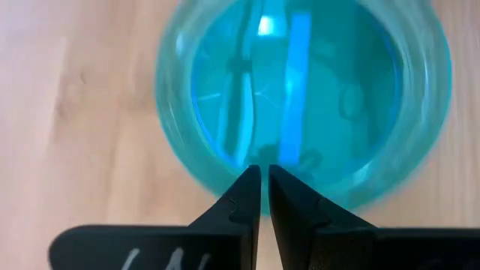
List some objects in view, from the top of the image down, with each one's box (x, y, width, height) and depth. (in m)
1. teal plastic bowl: [155, 0, 296, 214]; 0.136 m
2. blue plastic strip: [279, 12, 32, 153]; 0.142 m

